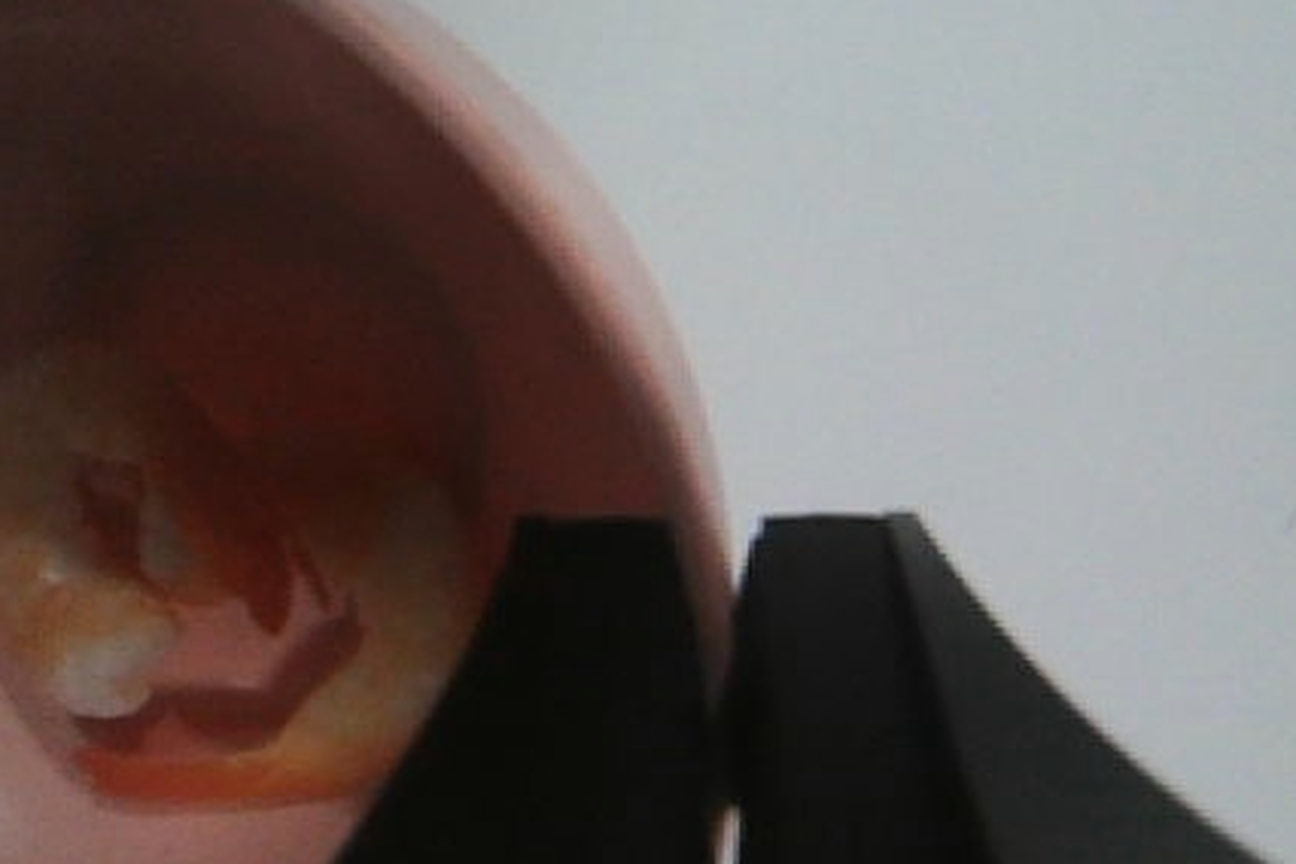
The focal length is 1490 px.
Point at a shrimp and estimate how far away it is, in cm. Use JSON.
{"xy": [123, 521], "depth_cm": 16.2}
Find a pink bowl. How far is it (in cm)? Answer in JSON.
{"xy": [1, 47], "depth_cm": 14.8}
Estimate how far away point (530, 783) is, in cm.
8.0
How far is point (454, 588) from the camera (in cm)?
16.2
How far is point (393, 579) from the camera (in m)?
0.164
